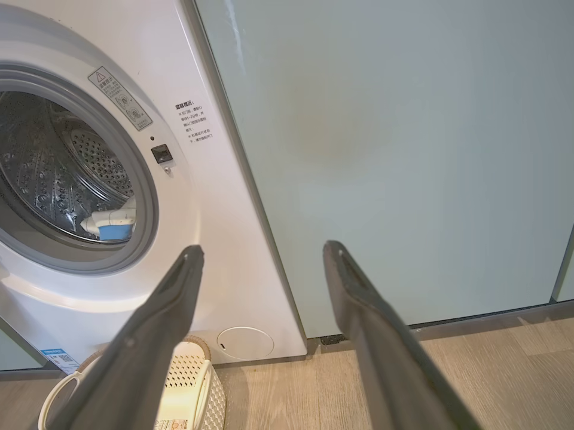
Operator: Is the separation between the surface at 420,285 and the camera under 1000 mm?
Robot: yes
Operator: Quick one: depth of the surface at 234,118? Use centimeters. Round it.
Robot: 32 cm
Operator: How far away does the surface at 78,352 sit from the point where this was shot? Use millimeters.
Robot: 571 mm
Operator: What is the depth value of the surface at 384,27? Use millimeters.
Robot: 276 mm
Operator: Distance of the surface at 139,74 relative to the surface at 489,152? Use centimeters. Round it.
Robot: 40 cm
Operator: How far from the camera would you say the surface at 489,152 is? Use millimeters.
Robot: 348 mm
